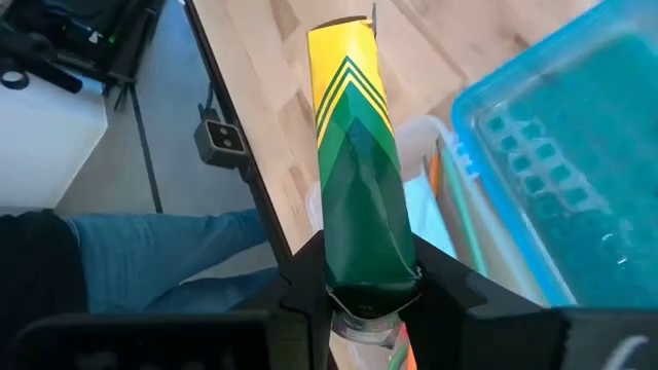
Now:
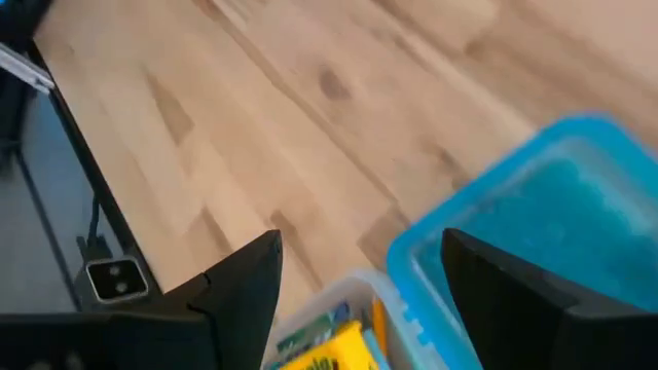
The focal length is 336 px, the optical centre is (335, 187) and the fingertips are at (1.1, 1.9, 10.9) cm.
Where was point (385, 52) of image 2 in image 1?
out of view
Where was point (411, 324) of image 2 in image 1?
[463, 157]
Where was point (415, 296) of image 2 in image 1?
[470, 141]
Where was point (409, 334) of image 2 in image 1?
[459, 165]
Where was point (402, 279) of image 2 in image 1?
[461, 128]
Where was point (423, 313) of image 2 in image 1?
[473, 152]
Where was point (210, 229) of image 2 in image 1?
[302, 108]
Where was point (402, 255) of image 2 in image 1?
[463, 111]
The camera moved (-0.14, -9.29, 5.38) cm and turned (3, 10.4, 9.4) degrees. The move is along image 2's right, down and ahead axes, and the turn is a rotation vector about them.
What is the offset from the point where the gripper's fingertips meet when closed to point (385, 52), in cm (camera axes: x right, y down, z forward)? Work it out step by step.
Match in image 1: out of view, so can't triangulate
Depth ≈ 23.8 cm
Right of the camera = (x − centre x) × depth ÷ focal length = (385 − 335) × 23.8 ÷ 336 = 3.5 cm
Down from the camera = (y − centre y) × depth ÷ focal length = (52 − 187) × 23.8 ÷ 336 = -9.6 cm
From the fingertips = (right, down, depth) − fingertips = (3.5, -9.6, 23.8) − (1.1, 1.9, 10.9) = (2.4, -11.5, 12.9) cm
Would closing now pinch that exact spot? no
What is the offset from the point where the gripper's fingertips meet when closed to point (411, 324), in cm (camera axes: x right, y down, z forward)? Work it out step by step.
Match in image 1: (463, 157)
Lens distortion: small
Without the rotation = (463, 157) rotated by (-3, -10.4, -9.4) degrees = (392, 161)
Disparity in y = 161 − 324 = -163 px
Pixels from centre = 161 − 187 = -26 px
Depth = (focal length × move down − pixels from centre × move ahead) ÷ disparity = (336 × (-9.29) − (-26) × 5.38) ÷ (-163) = (-3121.44 − (-139.88)) ÷ (-163) = -2981.56 ÷ (-163) = 18.3 cm
Right of the camera = (x − centre x) × depth ÷ focal length = (411 − 335) × 18.3 ÷ 336 = 4.1 cm
Down from the camera = (y − centre y) × depth ÷ focal length = (324 − 187) × 18.3 ÷ 336 = 7.5 cm
From the fingertips = (right, down, depth) − fingertips = (4.1, 7.5, 18.3) − (1.1, 1.9, 10.9) = (3.0, 5.6, 7.4) cm
Would closing now pinch that exact spot? no
